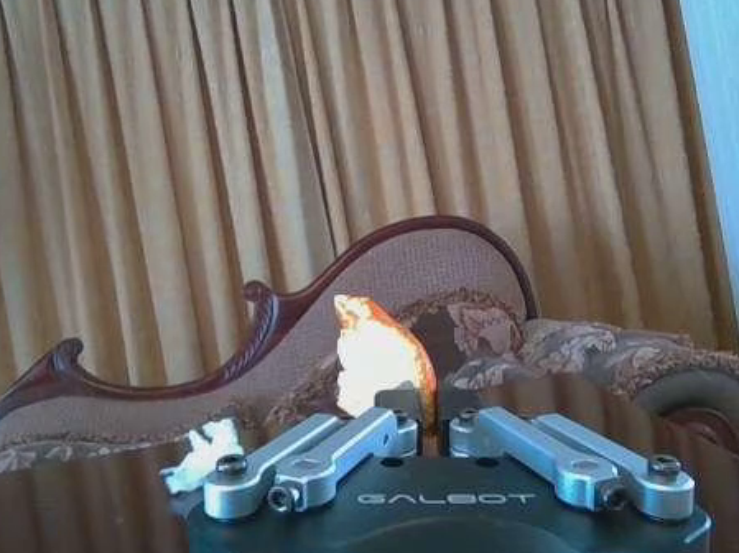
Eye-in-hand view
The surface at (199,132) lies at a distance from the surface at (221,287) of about 0.59 m.
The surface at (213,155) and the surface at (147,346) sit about 0.76 m from each other.
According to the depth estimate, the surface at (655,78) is 2.50 m from the camera.
